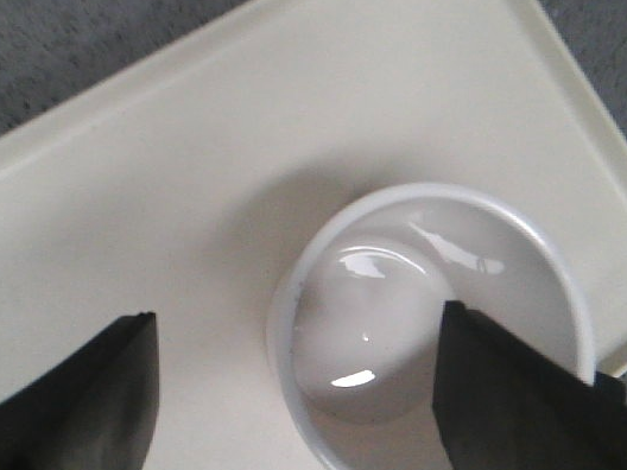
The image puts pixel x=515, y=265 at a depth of 0.19 meters.
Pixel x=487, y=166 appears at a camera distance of 0.27 meters.
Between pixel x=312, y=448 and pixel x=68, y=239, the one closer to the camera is pixel x=312, y=448.
